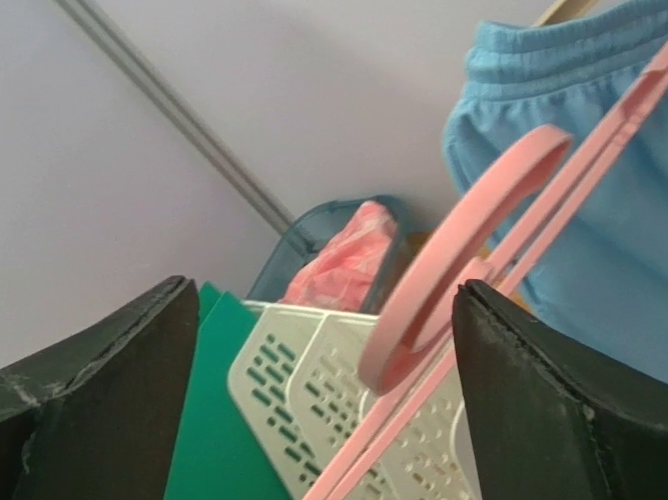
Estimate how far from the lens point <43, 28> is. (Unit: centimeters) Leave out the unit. 88.4
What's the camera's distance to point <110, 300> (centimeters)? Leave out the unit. 94.5
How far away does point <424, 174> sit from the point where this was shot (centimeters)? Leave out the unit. 90.1
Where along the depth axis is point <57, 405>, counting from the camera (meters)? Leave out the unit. 0.081
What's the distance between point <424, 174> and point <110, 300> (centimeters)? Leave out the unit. 49.0
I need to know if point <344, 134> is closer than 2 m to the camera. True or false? True
